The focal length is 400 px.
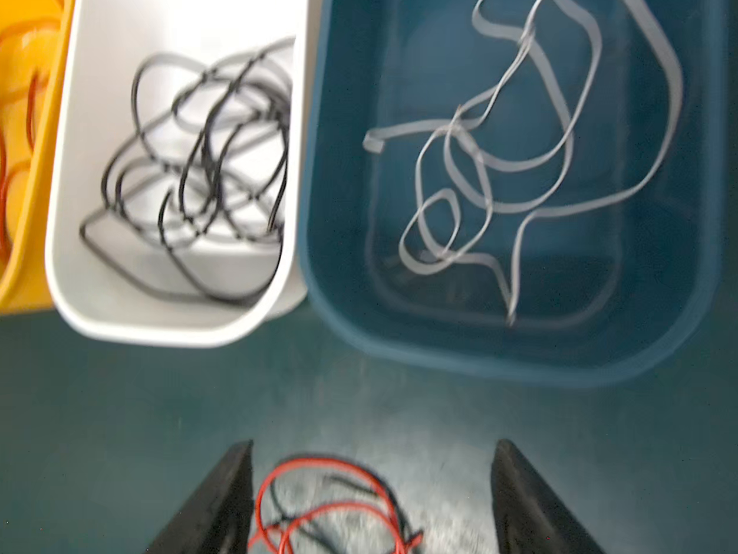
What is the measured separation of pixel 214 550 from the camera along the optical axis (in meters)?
0.078

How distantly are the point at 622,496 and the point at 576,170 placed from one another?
0.152 metres

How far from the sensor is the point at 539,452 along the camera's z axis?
212 mm

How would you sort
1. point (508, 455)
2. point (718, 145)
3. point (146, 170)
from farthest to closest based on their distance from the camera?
point (146, 170), point (718, 145), point (508, 455)

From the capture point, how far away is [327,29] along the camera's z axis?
18.6 centimetres

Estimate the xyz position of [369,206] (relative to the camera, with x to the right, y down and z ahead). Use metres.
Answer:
(0.001, -0.041, 0.237)

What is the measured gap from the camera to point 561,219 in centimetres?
20.8

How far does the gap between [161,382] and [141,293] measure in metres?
0.062

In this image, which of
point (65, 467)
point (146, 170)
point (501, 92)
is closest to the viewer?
point (501, 92)

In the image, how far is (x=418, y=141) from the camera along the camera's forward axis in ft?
0.765

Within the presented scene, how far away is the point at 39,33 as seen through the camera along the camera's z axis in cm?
33.0

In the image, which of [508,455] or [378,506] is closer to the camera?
[508,455]

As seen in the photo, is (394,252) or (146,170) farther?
(146,170)

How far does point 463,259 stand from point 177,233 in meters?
0.200

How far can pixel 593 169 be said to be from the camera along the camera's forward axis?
20.3cm

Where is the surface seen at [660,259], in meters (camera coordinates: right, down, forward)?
(0.121, -0.007, 0.165)

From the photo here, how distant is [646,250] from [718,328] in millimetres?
55

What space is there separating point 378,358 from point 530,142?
0.471 ft

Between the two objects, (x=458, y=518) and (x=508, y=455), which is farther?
(x=458, y=518)

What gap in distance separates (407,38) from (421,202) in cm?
9.9

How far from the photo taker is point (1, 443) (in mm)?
329

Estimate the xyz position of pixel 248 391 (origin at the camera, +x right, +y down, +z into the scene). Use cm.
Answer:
(-7.7, 6.8, 26.4)

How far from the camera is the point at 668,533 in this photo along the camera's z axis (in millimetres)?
194
